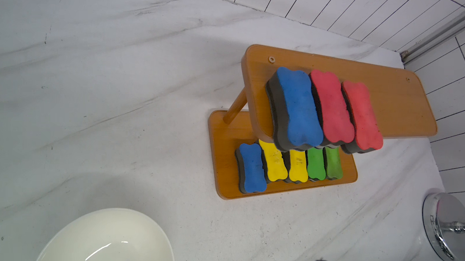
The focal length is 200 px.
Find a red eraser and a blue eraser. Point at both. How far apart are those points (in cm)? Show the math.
Red eraser: pixel (337, 125), depth: about 18.1 cm
Blue eraser: pixel (248, 152), depth: about 29.8 cm
Offset across the image: about 6.8 cm
Depth offset = 29.8 - 18.1 = 11.7 cm
Straight-line distance = sqrt(offset across the image^2 + depth offset^2) = sqrt(6.8^2 + 11.7^2) = 13.5 cm
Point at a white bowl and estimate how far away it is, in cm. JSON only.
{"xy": [113, 236], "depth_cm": 23.7}
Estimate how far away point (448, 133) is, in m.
0.556
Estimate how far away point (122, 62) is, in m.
0.299
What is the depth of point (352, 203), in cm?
38.5
